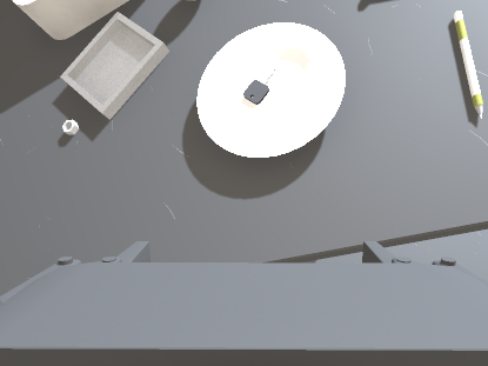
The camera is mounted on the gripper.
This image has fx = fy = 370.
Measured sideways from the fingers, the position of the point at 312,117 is 2.2 in right.
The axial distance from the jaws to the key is 10.8 in.
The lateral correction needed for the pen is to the right.
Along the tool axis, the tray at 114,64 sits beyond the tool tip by 14.1 in.
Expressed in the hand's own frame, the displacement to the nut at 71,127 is 9.0 in left, 1.9 in up and 12.6 in forward.
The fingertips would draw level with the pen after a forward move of 8.8 in.
